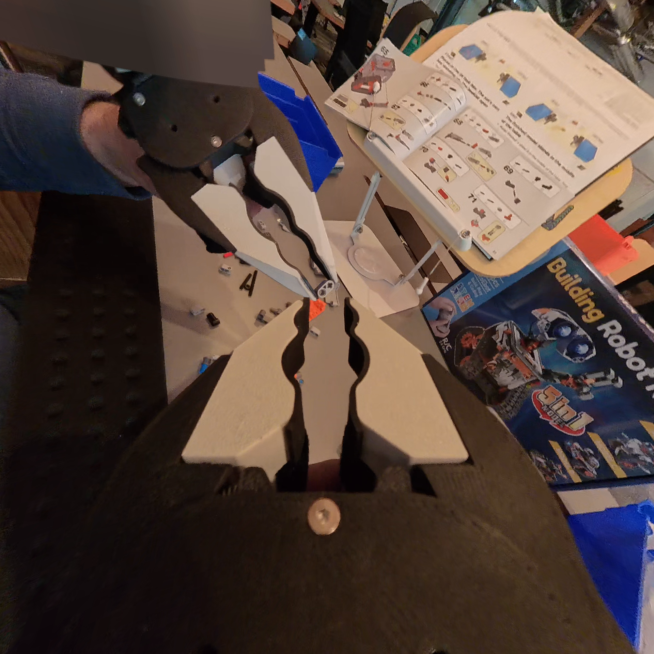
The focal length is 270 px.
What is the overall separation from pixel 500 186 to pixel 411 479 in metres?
0.421

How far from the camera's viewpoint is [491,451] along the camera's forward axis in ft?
0.212

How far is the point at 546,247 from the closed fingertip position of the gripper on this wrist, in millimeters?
352

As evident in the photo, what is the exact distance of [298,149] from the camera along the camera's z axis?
18.2 cm

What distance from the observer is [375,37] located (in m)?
3.291

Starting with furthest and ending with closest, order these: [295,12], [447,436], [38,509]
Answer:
[295,12], [38,509], [447,436]

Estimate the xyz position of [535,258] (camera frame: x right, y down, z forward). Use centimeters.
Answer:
(28.6, -9.3, 37.6)

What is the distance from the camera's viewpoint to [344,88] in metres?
0.429

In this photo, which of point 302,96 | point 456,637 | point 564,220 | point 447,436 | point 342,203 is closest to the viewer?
point 456,637

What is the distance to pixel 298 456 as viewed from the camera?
0.861ft

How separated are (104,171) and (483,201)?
40.9 cm

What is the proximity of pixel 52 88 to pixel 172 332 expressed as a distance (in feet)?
0.675

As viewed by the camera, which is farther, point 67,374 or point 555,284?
point 555,284

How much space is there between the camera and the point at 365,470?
28.0cm

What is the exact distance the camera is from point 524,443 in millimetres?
373

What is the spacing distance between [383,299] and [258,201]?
32.7 cm

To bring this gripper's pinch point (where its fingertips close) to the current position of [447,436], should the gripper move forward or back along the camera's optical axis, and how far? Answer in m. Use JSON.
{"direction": "back", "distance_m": 0.084}

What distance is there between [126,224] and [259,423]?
0.352 meters

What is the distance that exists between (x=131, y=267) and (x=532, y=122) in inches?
20.75

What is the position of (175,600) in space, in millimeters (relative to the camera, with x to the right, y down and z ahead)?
(-22, 40, 40)

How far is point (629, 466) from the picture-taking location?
291 millimetres

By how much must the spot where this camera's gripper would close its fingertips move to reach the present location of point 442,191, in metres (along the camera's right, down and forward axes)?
(0.152, -0.164, 0.209)

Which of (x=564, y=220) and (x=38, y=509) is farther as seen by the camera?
(x=564, y=220)

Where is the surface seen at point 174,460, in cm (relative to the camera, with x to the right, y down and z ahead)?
(-3.5, 3.0, 6.2)

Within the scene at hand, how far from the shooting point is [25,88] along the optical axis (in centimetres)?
19.8

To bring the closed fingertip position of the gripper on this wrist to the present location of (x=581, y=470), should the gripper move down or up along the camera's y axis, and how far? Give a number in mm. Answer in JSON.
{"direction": "down", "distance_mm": 183}

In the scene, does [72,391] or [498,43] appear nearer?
[72,391]
